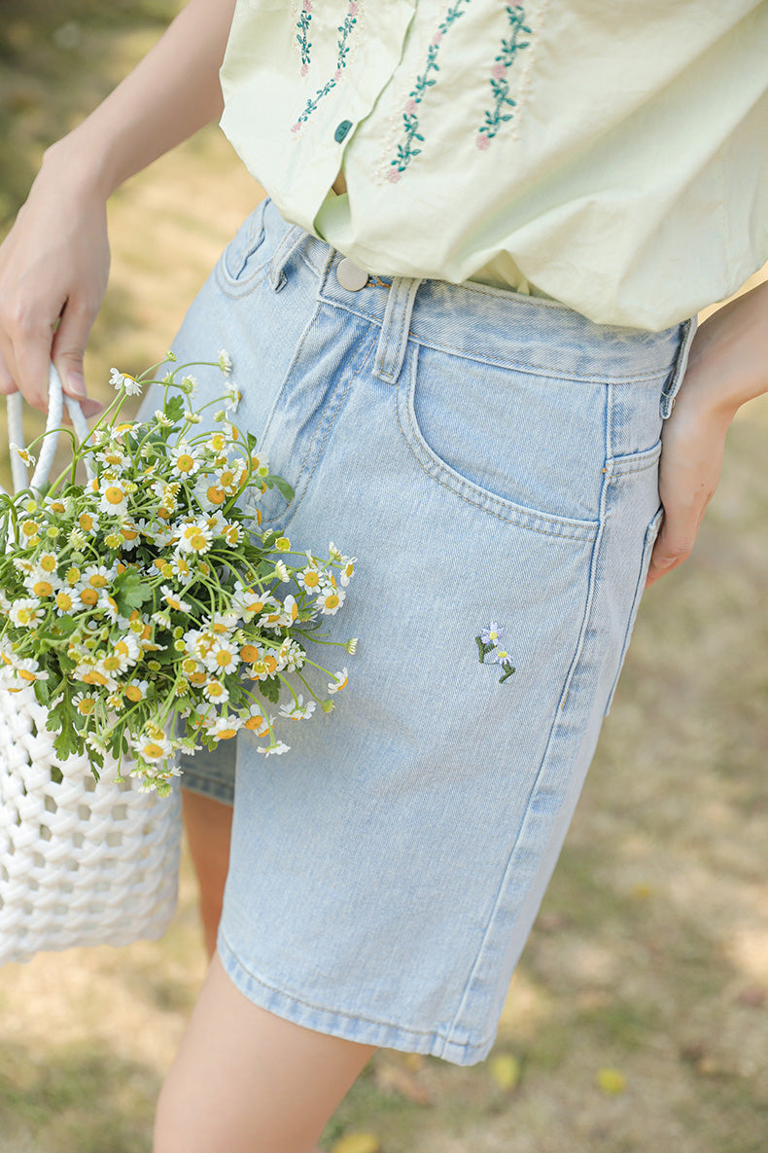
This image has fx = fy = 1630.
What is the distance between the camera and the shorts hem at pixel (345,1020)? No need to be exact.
The depth is 98 cm.
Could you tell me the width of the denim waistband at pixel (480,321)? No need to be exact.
Something like 4 cm.
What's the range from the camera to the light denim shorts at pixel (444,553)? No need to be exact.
Somewhere near 89 cm.
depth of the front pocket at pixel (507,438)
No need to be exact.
88 cm or so.
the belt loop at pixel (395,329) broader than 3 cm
No.
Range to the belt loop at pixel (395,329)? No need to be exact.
I'd say 88 cm.
